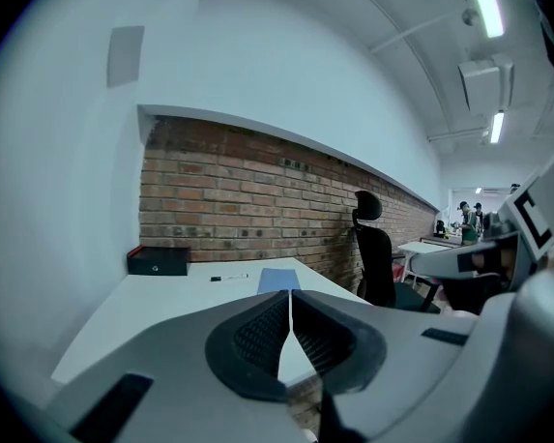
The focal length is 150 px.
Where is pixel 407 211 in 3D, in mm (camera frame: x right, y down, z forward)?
(1895, -142, 1670)

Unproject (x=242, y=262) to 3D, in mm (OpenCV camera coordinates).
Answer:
(-179, 211, 730)

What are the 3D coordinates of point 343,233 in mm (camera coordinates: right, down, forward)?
(516, 96, 1064)

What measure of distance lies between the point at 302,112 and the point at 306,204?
52.9 cm

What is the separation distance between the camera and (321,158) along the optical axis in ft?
3.011

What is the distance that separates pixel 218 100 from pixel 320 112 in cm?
55.6

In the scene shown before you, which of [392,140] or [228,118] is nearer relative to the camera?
[228,118]

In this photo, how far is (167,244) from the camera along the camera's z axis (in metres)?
0.597

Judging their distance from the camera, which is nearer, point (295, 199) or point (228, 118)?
point (228, 118)

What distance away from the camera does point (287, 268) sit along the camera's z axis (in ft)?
2.297

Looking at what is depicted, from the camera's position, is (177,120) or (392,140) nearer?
(177,120)

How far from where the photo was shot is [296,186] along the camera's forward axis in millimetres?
855

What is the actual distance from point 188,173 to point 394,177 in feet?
5.435

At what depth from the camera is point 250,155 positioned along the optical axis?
72.5 centimetres

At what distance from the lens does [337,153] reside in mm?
825

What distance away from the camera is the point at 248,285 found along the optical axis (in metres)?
0.512

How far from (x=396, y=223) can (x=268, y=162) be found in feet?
5.761

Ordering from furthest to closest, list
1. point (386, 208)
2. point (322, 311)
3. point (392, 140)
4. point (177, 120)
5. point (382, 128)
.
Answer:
point (386, 208) → point (392, 140) → point (382, 128) → point (177, 120) → point (322, 311)

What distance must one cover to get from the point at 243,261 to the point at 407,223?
2316 mm

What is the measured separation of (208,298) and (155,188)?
53.5 centimetres

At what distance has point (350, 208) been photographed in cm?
107.8

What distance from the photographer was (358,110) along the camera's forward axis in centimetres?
83.7

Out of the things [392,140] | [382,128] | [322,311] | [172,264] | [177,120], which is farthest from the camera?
[392,140]
